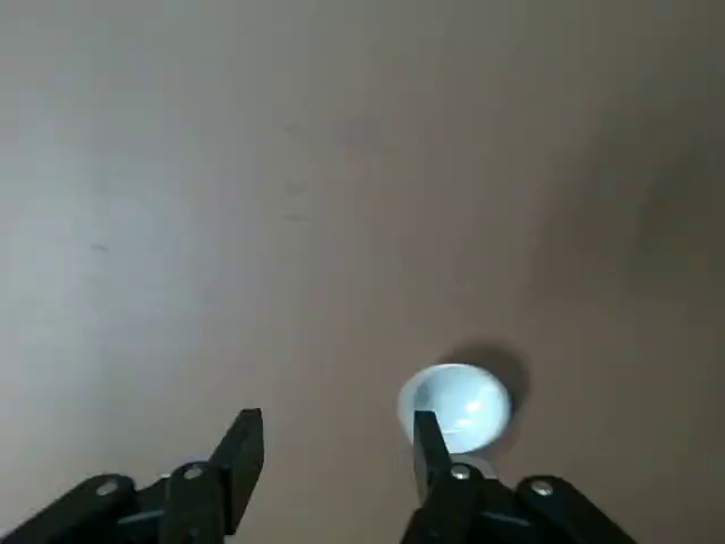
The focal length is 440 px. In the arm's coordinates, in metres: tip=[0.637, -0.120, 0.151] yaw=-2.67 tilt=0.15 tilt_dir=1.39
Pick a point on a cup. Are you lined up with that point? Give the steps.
Cup: pixel (455, 409)
Spot straight below the gripper: (371, 305)
Offset right in the picture ≈ 0.059 m
Offset up in the picture ≈ -0.072 m
Picture right, in the arm's axes = (cos(yaw), sin(yaw)) = (cos(-2.67), sin(-2.67)) = (-0.891, -0.454)
Picture up, in the arm's axes = (-sin(yaw), cos(yaw)) = (0.454, -0.891)
Move = offset right × picture right + offset up × picture up = 0.059 × (-0.891, -0.454) + (-0.072) × (0.454, -0.891) = (-0.085, 0.037) m
New position = tip + move = (0.637, -0.120) + (-0.085, 0.037) = (0.552, -0.083) m
Distance to move = √((-0.085)² + 0.037²) = 0.093 m
Lined up (within 0.02 m)? 0.093 ≥ 0.02, so no
